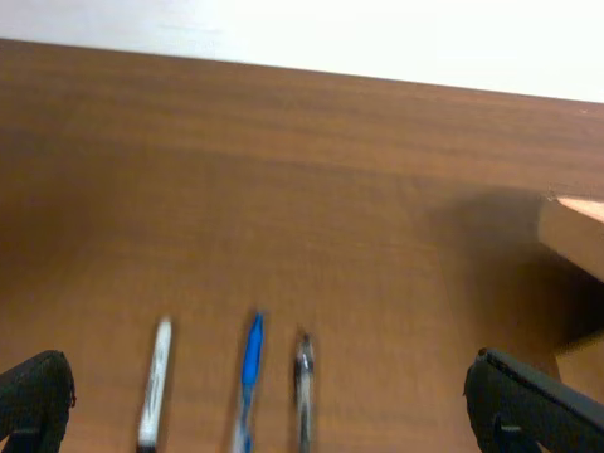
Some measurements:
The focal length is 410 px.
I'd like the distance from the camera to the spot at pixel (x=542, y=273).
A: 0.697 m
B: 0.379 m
B
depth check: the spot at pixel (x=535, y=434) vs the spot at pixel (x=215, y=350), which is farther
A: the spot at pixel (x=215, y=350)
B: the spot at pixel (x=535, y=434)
A
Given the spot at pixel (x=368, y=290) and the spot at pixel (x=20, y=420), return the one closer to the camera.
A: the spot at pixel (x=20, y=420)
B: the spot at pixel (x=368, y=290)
A
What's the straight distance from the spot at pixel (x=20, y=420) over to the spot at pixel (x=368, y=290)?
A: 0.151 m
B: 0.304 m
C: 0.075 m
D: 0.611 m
B
